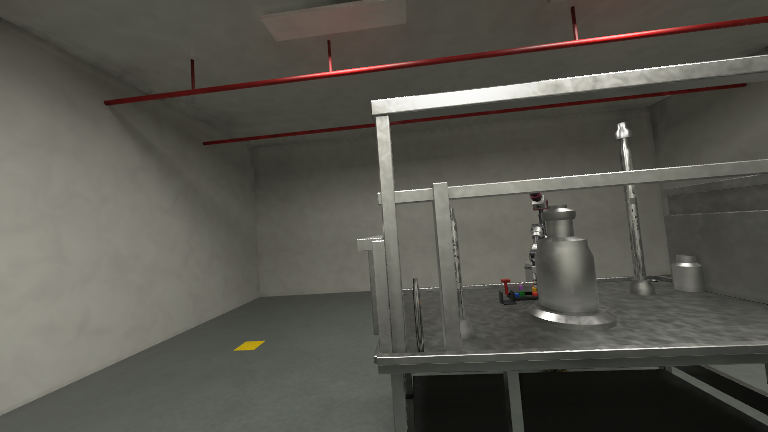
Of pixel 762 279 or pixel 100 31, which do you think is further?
pixel 100 31

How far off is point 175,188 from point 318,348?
3792 millimetres

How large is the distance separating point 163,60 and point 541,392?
561.6 centimetres

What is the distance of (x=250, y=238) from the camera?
6931 mm

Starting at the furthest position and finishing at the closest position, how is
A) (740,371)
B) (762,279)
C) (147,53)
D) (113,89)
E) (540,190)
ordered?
(113,89) > (147,53) > (740,371) > (762,279) > (540,190)

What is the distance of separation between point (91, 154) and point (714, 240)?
6.361 metres

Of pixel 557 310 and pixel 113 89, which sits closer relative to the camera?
pixel 557 310

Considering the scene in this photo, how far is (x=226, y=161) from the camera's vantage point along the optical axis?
20.437 feet

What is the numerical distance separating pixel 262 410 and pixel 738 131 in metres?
8.406

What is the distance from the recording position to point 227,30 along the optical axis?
3.216m

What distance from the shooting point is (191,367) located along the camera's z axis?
10.912ft

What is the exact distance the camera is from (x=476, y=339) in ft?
4.594

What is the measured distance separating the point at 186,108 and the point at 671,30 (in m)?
7.172

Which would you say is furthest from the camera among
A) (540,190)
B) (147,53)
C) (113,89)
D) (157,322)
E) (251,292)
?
(251,292)

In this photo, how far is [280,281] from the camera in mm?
7124

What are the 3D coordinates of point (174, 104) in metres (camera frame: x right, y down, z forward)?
(-3.712, -1.976, 4.802)

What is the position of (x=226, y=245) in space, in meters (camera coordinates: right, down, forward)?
(-3.489, 0.654, 6.003)

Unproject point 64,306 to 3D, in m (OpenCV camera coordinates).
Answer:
(-3.708, 1.050, 3.145)

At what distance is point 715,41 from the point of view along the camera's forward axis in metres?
4.138

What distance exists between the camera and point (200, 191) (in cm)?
536.8

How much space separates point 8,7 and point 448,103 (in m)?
4.583

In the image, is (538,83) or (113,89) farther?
(113,89)

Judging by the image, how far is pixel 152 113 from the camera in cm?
445.9
